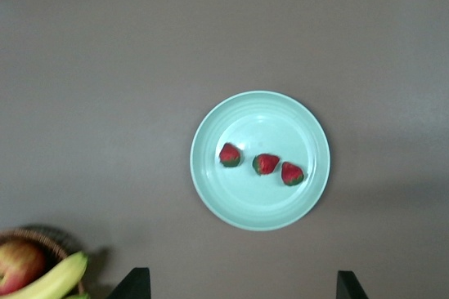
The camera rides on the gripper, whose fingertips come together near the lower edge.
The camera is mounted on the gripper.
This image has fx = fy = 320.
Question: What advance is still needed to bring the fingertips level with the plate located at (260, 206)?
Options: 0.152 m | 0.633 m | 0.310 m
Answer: 0.310 m

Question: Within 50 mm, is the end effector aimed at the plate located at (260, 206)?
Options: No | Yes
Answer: Yes

